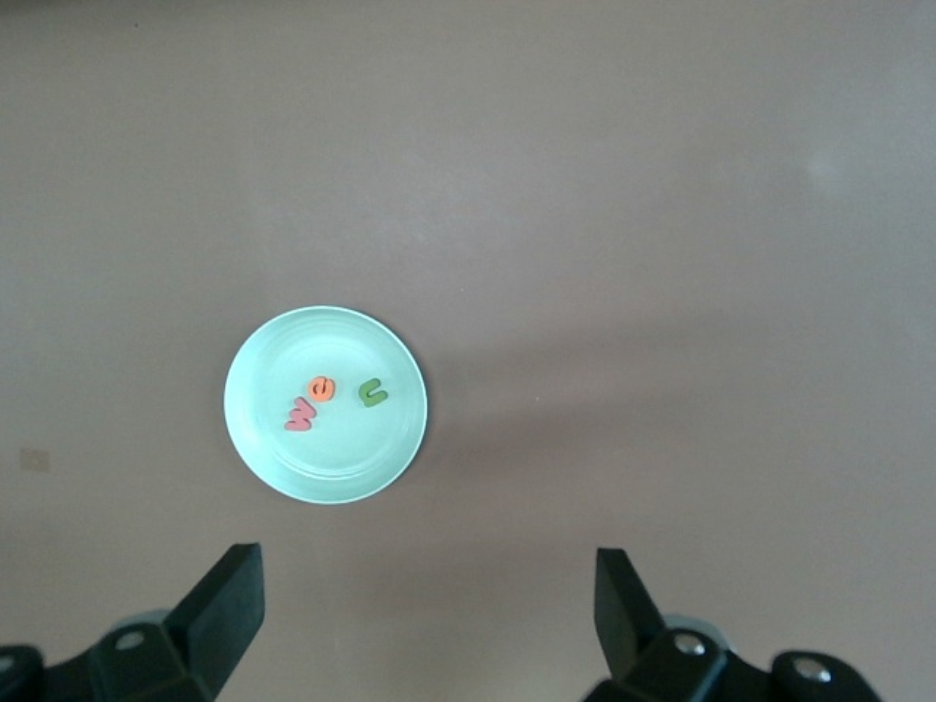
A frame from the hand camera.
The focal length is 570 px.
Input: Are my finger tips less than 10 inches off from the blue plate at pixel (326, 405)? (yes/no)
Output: No
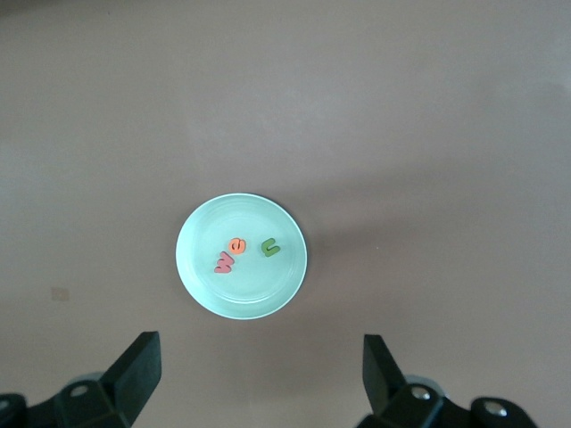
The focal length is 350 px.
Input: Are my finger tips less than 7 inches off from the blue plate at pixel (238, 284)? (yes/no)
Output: No
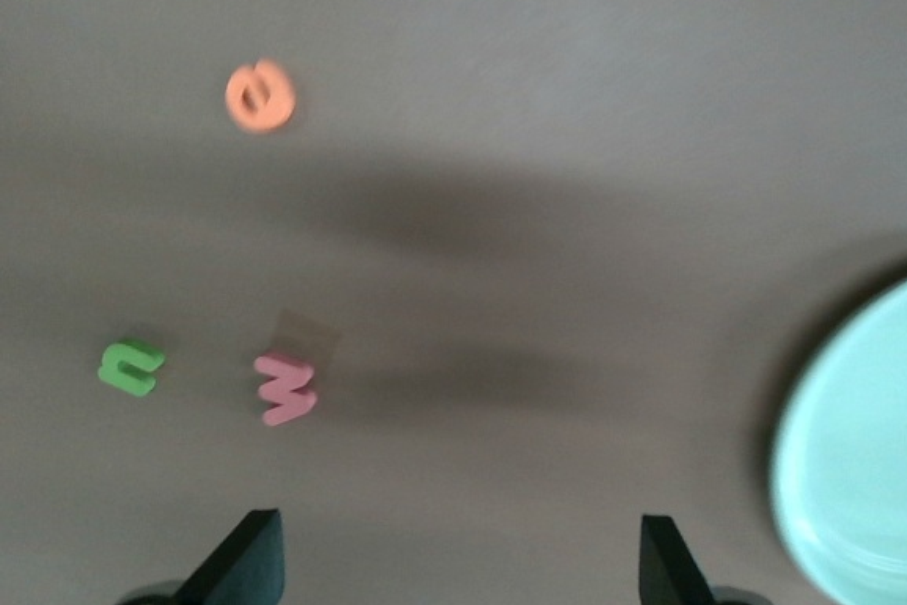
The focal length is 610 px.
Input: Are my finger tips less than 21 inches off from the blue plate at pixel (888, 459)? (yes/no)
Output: Yes
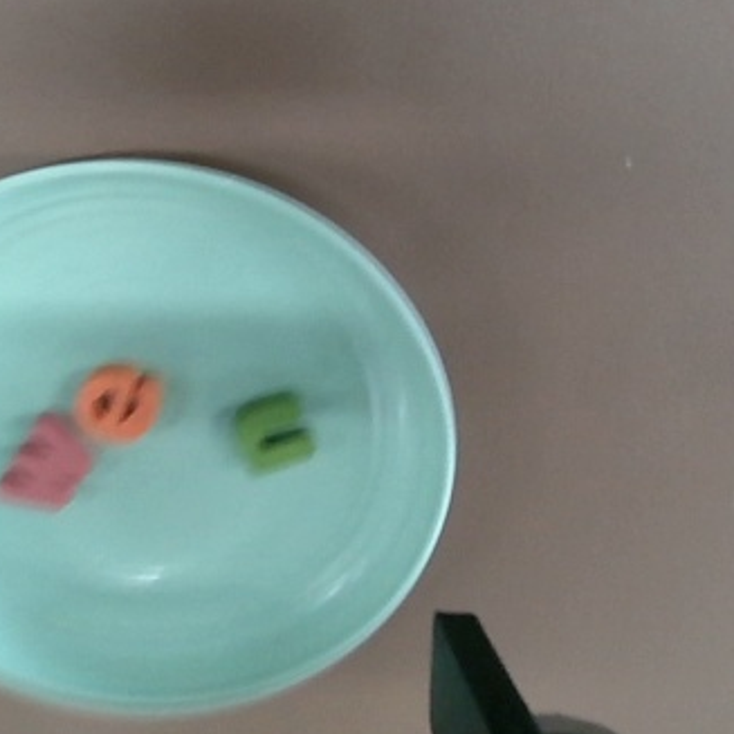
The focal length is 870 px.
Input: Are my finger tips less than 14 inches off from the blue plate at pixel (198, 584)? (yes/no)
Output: Yes
